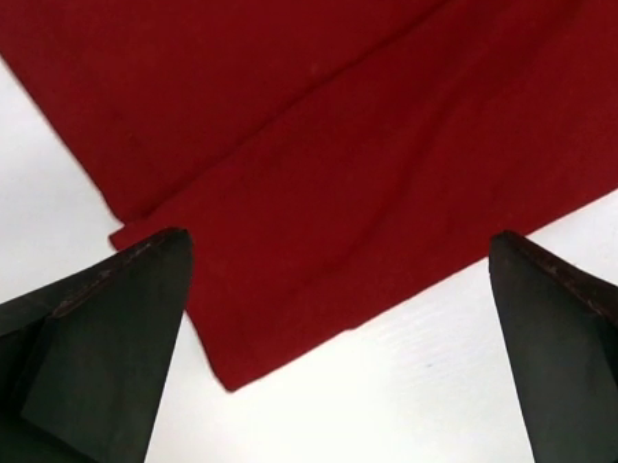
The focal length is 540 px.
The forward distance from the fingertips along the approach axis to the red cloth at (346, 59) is 4 in.
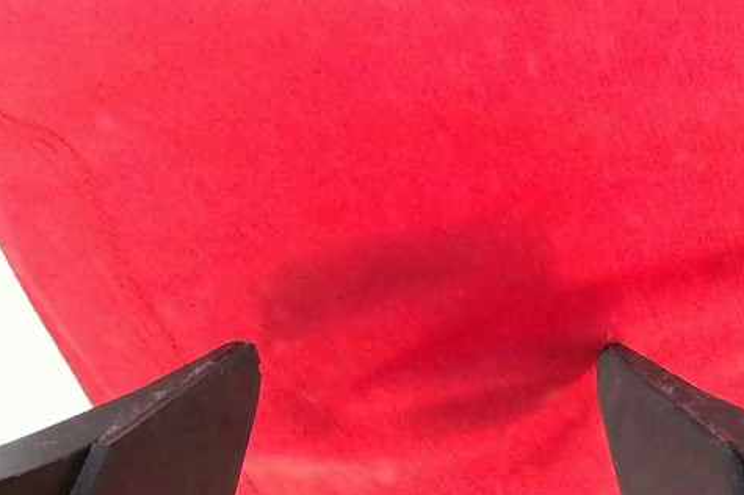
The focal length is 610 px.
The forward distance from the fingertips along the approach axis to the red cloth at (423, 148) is 1 in.
